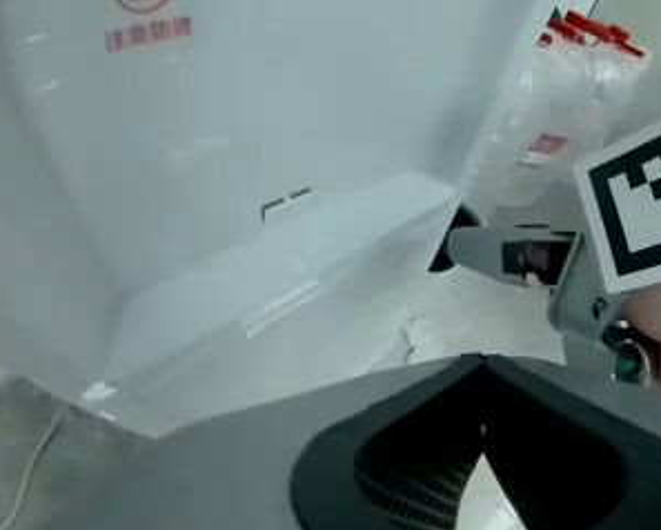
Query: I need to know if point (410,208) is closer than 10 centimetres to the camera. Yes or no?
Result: no
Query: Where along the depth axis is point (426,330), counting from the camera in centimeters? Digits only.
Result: 62.4
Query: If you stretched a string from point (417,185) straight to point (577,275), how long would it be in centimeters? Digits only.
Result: 13.6
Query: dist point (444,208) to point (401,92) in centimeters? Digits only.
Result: 10.9
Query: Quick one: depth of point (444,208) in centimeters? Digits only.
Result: 24.9
